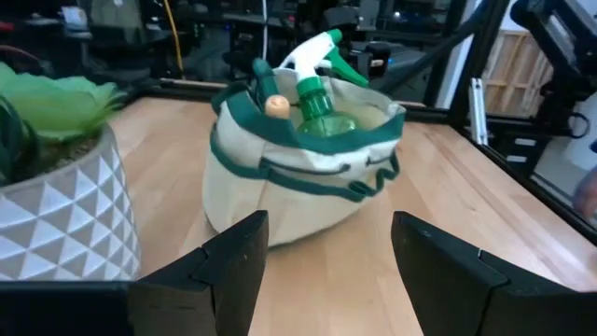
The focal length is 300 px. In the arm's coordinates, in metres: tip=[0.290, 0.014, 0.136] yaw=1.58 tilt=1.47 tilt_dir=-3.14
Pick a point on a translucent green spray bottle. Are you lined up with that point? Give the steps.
Translucent green spray bottle: at (322, 98)
Where the gripper would land, going straight down: below the picture
Error right in the picture ≈ 0.011 m
Error up in the picture ≈ 0.238 m
Picture right, in the arm's axes = (cos(yaw), sin(yaw)) = (cos(1.58), sin(1.58)) = (-0.009, 1.000)
Picture up, in the arm's axes = (-sin(yaw), cos(yaw)) = (-1.000, -0.009)
Move = error right × picture right + error up × picture up = 0.011 × (-0.009, 1.000) + 0.238 × (-1.000, -0.009) = (-0.238, 0.009) m
New position = tip + move = (0.290, 0.014) + (-0.238, 0.009) = (0.052, 0.023) m
Distance to move = √((-0.238)² + 0.009²) = 0.238 m
Lined up (within 0.02 m)? 0.238 ≥ 0.02, so no
